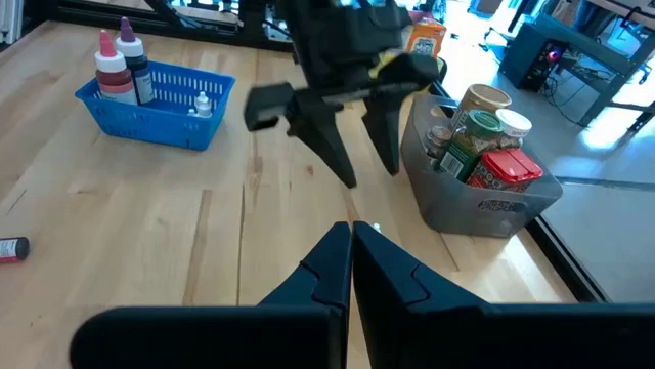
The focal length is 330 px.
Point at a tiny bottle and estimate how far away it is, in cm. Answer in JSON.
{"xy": [113, 73], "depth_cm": 35.9}
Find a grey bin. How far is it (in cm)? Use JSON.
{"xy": [448, 200], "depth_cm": 36.3}
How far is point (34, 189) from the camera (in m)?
0.332
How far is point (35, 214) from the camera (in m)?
0.311
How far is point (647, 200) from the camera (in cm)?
216.9
